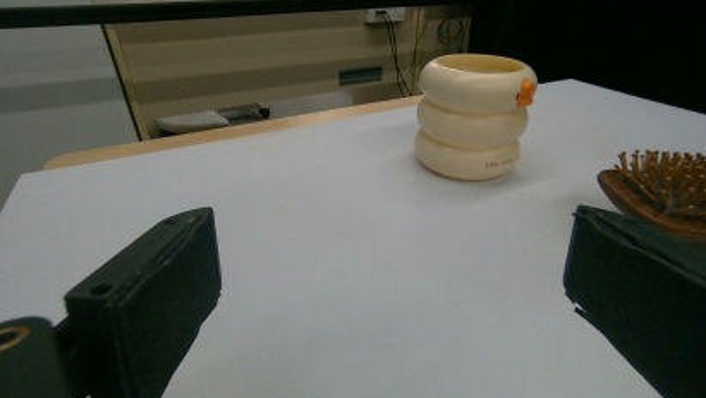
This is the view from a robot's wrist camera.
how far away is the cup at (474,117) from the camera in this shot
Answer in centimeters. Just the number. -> 31.7
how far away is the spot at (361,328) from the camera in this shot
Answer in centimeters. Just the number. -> 20.9
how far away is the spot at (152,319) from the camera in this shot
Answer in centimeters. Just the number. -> 6.5
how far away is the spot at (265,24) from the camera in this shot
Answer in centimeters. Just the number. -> 135.8
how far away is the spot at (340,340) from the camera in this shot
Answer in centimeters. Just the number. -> 20.2
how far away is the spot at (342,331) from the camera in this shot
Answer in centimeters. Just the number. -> 20.6
